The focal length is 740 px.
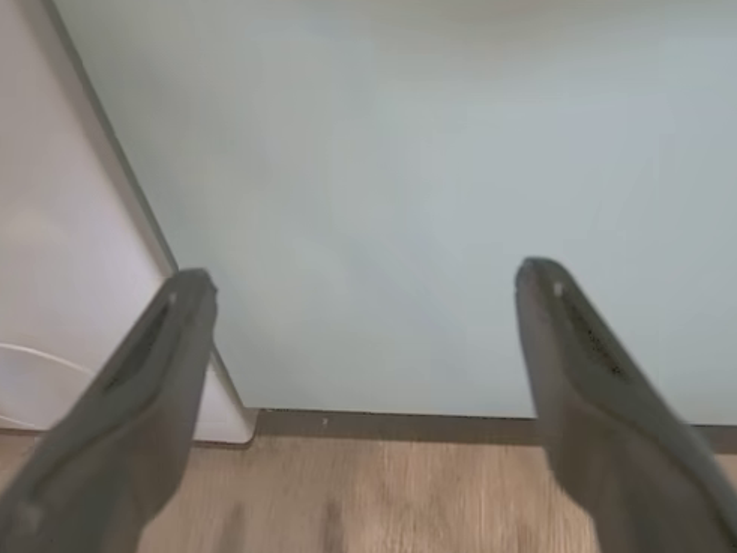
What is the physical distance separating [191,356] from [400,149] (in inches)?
5.35

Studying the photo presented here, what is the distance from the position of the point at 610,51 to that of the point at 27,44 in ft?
0.497

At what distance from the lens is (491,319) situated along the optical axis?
0.954 feet

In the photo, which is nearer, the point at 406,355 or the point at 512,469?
the point at 406,355

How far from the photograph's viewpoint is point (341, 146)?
0.701ft

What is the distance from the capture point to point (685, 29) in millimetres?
171

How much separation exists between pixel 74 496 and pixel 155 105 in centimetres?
15.4

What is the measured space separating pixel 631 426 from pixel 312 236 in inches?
7.19

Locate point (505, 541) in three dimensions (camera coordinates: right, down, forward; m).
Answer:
(0.075, 0.145, 0.421)

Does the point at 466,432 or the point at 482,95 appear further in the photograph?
the point at 466,432

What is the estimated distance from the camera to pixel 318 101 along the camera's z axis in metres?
0.199

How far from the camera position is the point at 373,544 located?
422mm

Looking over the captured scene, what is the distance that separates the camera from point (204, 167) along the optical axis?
0.226 m

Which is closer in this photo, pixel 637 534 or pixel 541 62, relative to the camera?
pixel 637 534

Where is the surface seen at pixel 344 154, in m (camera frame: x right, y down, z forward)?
(-0.007, -0.036, 0.217)

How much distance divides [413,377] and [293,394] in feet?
0.201

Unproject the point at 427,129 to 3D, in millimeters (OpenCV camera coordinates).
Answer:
(17, -41, 206)

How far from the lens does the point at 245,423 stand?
0.412 metres

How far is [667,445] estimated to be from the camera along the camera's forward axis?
7.6 cm

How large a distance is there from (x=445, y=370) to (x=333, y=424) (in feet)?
0.471

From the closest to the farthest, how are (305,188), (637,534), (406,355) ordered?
1. (637,534)
2. (305,188)
3. (406,355)

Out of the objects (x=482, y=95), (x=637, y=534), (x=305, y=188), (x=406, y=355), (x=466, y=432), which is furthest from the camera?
(x=466, y=432)

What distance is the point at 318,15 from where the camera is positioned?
17.6 cm
